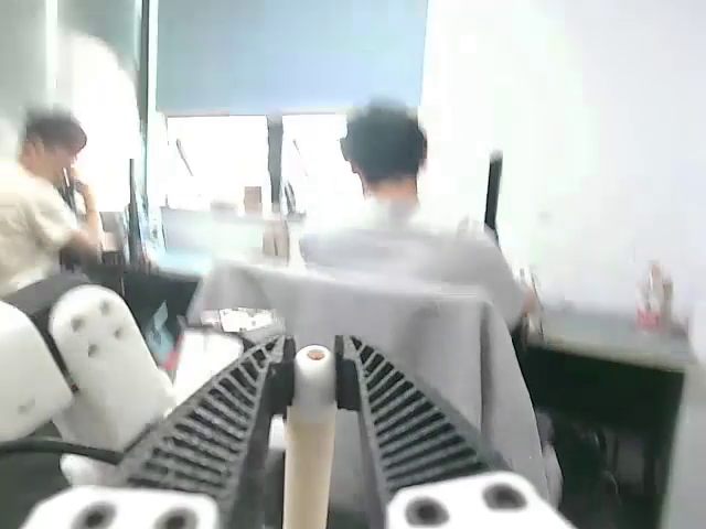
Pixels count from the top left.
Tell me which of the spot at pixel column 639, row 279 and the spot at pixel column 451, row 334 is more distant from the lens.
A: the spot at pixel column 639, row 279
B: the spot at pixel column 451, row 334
A
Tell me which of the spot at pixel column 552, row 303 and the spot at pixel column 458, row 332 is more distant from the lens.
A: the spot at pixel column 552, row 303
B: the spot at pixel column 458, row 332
A
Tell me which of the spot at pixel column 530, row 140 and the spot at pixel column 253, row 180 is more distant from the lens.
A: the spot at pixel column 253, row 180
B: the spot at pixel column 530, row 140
A
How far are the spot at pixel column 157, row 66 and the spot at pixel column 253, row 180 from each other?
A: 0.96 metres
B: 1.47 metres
A
